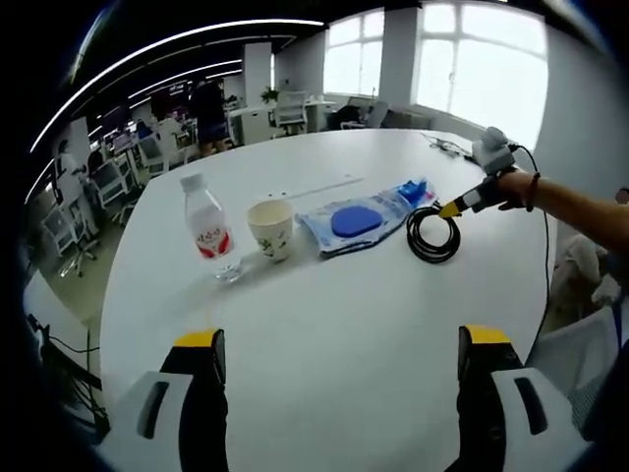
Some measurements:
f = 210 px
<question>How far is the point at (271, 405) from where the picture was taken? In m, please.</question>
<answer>0.169 m from the camera.</answer>
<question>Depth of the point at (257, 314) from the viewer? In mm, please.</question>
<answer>Estimated at 257 mm.</answer>
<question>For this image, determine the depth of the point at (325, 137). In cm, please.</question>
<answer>Approximately 92.8 cm.</answer>
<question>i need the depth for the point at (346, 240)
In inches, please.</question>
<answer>That's 14.3 in.</answer>
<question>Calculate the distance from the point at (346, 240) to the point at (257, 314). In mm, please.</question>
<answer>Around 191 mm.</answer>
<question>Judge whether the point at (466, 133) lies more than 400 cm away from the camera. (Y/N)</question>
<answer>N</answer>
